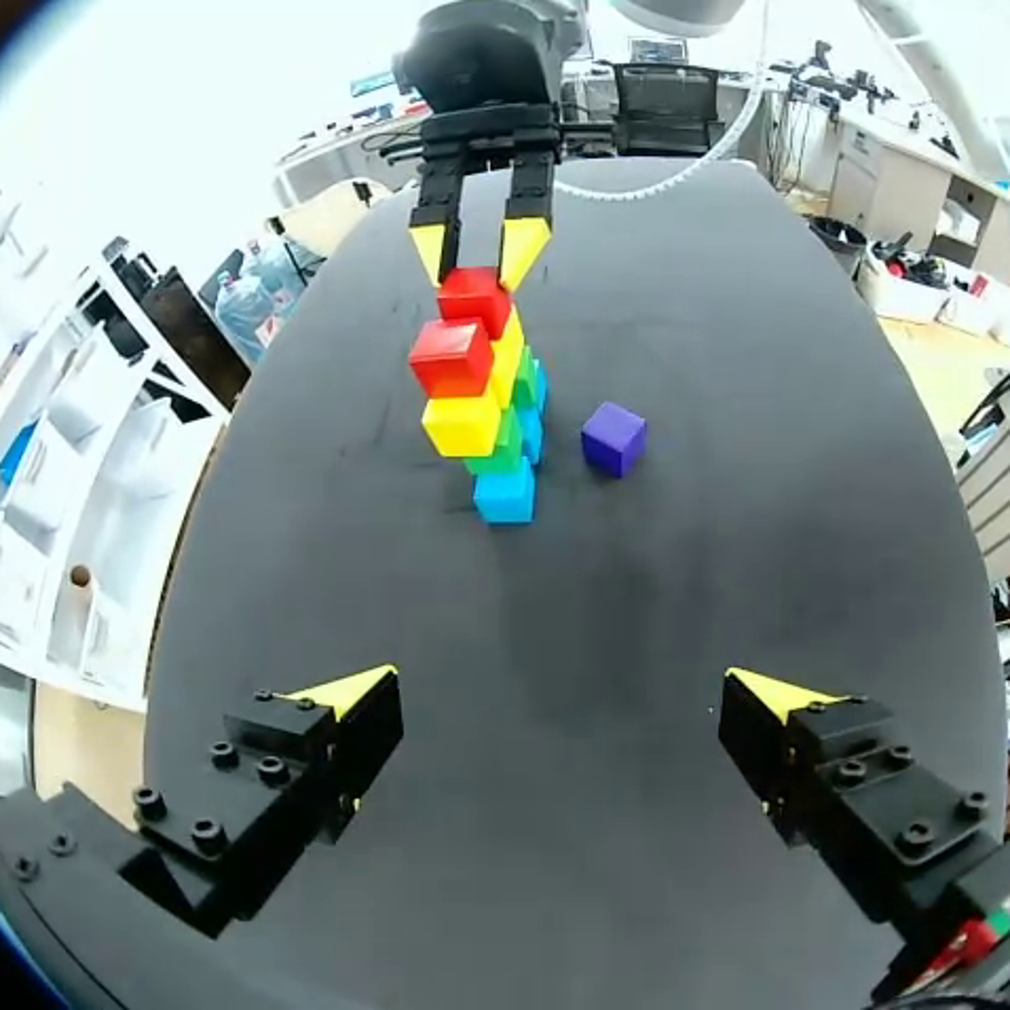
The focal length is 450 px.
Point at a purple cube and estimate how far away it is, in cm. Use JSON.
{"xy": [611, 434], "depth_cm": 26.7}
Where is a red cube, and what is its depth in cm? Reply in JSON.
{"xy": [451, 353], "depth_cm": 19.2}
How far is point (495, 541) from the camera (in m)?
0.277
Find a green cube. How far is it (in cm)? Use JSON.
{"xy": [503, 459], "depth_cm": 24.7}
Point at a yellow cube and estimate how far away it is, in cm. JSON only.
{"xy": [461, 427], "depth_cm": 21.3}
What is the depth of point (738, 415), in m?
0.300
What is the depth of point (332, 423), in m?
0.350
